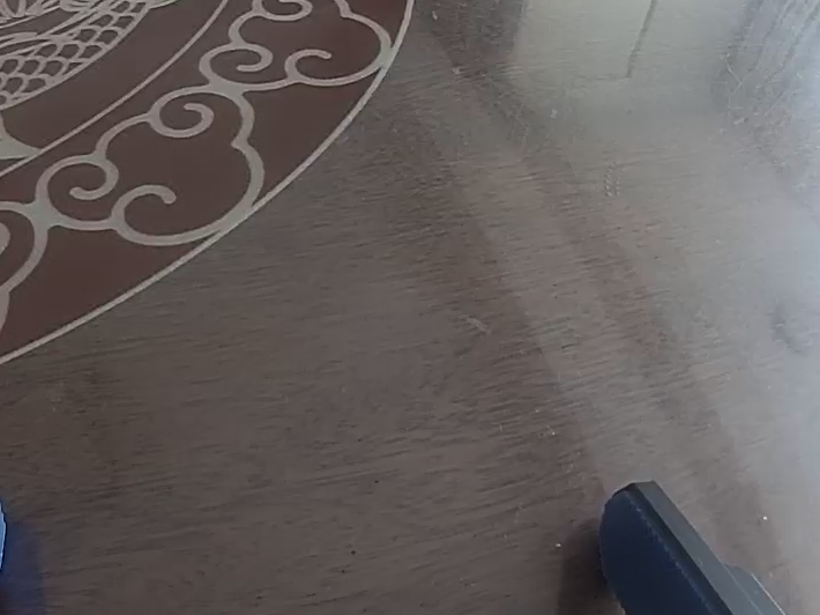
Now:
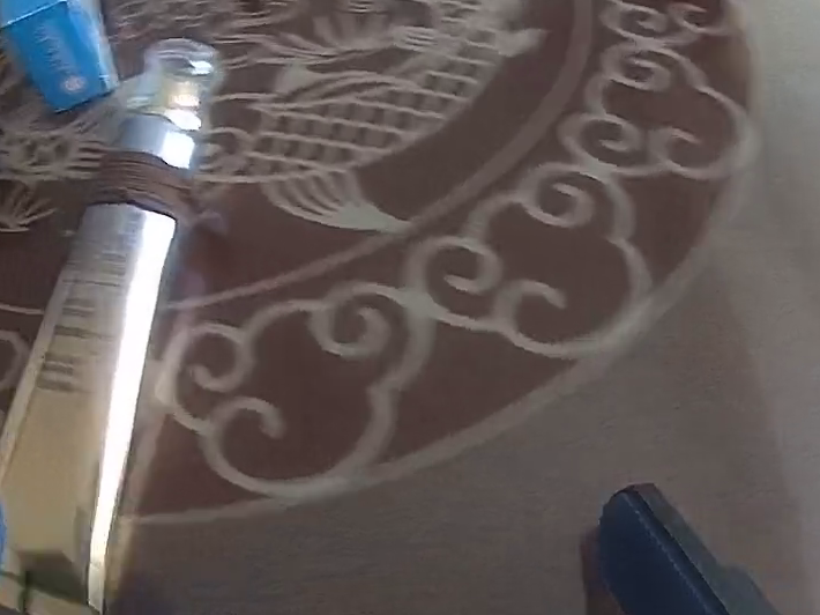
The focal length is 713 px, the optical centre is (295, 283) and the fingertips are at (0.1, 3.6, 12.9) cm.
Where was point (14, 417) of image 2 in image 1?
out of view
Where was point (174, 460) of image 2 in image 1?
out of view
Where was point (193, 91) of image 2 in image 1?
out of view
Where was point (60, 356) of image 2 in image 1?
out of view
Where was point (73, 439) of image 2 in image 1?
out of view
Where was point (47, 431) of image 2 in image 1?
out of view
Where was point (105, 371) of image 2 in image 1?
out of view
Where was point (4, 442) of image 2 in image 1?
out of view
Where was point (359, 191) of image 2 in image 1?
[4, 129]
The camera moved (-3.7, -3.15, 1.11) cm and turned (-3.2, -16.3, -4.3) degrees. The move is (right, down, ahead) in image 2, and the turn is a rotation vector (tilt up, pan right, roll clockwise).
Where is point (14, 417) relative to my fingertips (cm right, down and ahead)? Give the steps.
Match in image 1: out of view, so can't triangulate
Depth by eye ≈ 14.3 cm
Right of the camera ≈ -6.1 cm
Down from the camera ≈ 2.9 cm
From the fingertips = (right, down, depth) − fingertips = (-6.1, 2.9, 14.3) − (0.1, 3.6, 12.9) = (-6.2, -0.7, 1.4) cm
Would closing now pinch that exact spot? no
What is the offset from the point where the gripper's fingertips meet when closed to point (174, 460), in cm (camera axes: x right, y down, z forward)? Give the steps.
Match in image 1: out of view, so can't triangulate
Depth by eye ≈ 14.3 cm
Right of the camera ≈ -2.5 cm
Down from the camera ≈ 3.7 cm
From the fingertips = (right, down, depth) − fingertips = (-2.5, 3.7, 14.3) − (0.1, 3.6, 12.9) = (-2.6, 0.1, 1.4) cm
Would closing now pinch that exact spot? maybe
